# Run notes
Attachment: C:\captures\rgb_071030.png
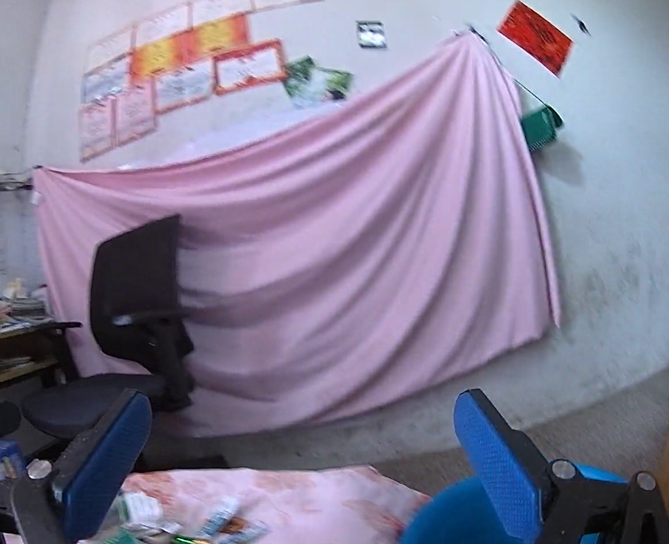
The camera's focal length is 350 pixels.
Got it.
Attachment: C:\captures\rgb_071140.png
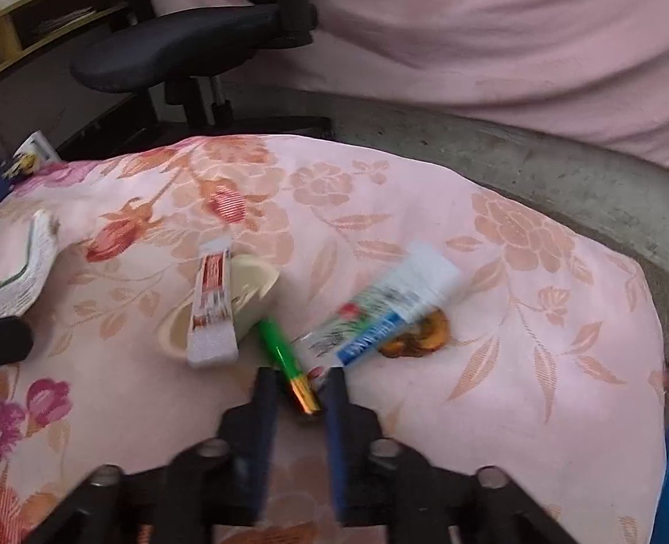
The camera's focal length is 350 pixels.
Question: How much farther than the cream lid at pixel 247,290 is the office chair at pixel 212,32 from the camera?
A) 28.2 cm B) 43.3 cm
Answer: A) 28.2 cm

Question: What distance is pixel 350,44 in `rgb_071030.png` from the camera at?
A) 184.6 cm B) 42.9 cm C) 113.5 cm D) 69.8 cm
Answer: C) 113.5 cm

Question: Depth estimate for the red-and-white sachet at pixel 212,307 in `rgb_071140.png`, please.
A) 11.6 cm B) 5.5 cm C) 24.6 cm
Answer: A) 11.6 cm

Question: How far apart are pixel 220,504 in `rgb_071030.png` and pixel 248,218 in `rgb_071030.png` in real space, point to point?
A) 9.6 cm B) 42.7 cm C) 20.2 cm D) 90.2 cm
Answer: D) 90.2 cm

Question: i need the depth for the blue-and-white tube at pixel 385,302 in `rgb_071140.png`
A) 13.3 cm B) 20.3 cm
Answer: A) 13.3 cm

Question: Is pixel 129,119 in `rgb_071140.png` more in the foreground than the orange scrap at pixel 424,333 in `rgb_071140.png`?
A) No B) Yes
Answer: A) No

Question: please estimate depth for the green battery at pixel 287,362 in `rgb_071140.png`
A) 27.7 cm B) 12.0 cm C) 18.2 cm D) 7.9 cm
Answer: B) 12.0 cm

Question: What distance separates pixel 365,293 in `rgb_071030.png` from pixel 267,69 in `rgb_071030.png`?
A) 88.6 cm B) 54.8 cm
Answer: A) 88.6 cm

